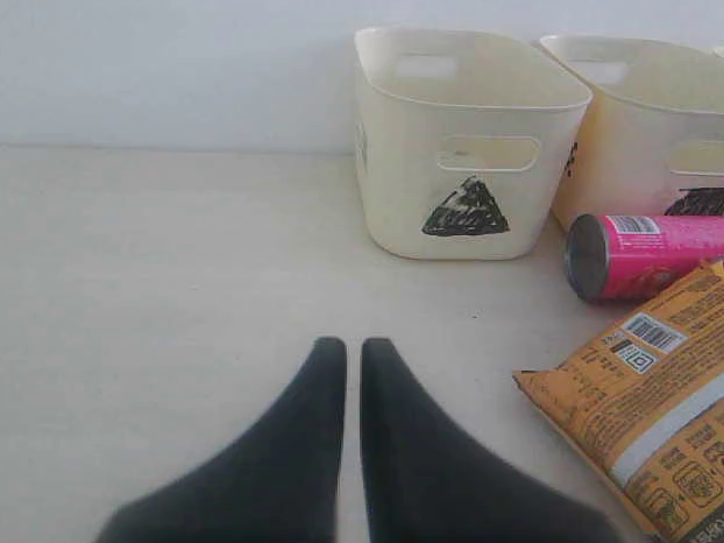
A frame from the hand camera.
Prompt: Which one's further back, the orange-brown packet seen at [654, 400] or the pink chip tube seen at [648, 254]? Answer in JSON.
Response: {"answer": "pink chip tube"}

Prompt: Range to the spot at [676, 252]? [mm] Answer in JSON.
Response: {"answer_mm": 426}

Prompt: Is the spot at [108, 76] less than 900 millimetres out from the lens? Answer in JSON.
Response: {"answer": true}

